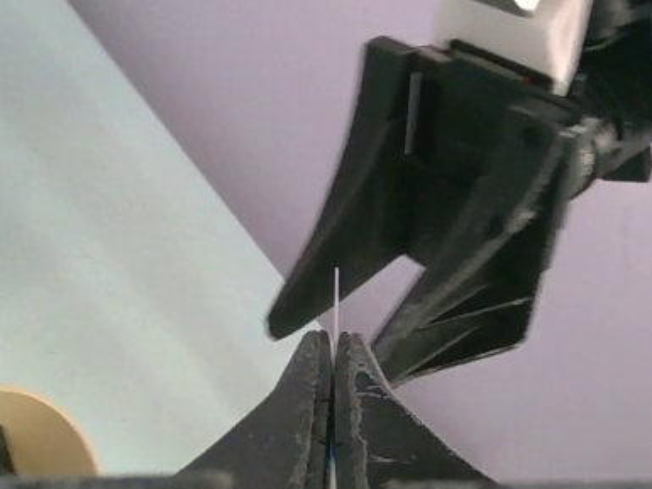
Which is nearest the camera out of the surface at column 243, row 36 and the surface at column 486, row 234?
The surface at column 486, row 234 is the nearer one.

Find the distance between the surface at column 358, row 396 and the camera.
It's roughly 4.1 inches from the lens.

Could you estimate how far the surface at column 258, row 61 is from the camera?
Depth: 29.9 inches.

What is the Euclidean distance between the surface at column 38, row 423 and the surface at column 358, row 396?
It comes to 10.4 inches.

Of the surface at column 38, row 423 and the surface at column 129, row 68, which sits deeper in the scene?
I think the surface at column 129, row 68.

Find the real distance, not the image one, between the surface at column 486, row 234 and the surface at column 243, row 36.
About 22.1 inches.

